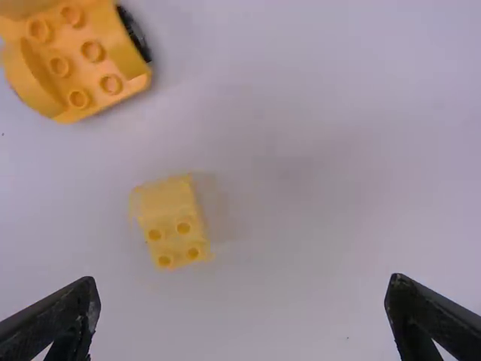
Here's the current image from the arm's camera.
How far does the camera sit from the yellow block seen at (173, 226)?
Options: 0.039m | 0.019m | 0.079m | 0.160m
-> 0.160m
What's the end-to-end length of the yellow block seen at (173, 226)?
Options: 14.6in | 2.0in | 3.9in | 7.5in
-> 2.0in
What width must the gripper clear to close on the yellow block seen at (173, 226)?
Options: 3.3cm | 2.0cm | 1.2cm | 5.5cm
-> 3.3cm
